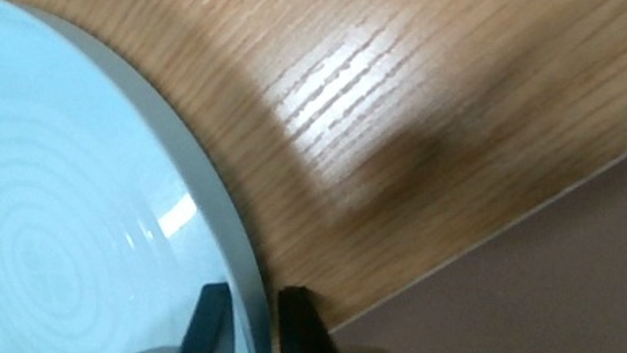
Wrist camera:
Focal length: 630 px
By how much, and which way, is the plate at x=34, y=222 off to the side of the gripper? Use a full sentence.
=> The side offset from the fingertips to the plate at x=34, y=222 works out to 7.3 cm to the left.
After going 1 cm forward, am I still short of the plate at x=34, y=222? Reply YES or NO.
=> YES.
